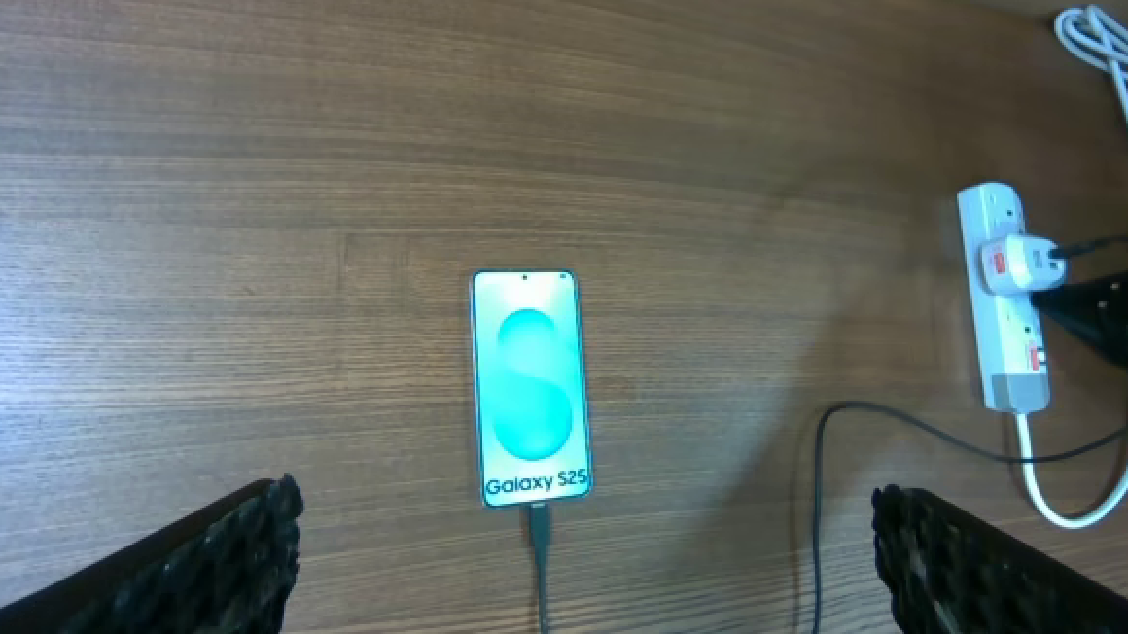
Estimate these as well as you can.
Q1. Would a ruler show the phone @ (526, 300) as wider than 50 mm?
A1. Yes.

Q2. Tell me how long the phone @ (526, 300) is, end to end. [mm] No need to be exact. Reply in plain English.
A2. That's around 144 mm.

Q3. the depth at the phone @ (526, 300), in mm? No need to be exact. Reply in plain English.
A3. The camera is 405 mm from the phone @ (526, 300).

